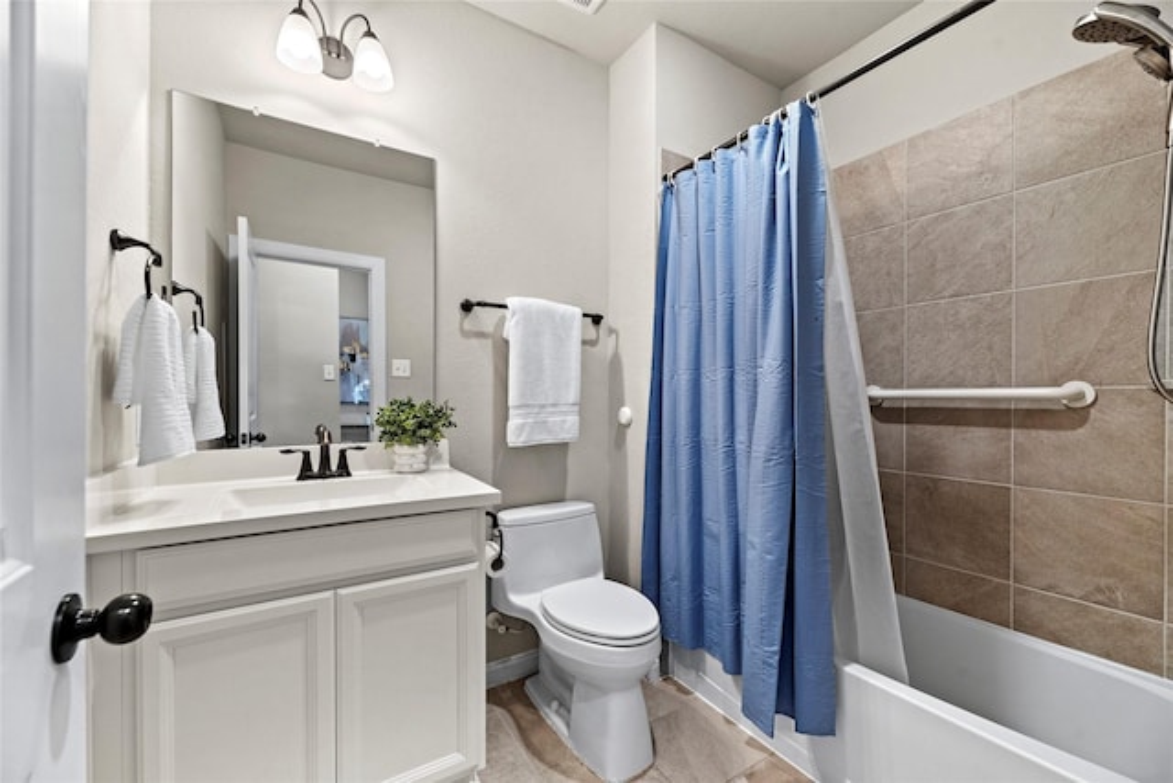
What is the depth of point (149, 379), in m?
1.094
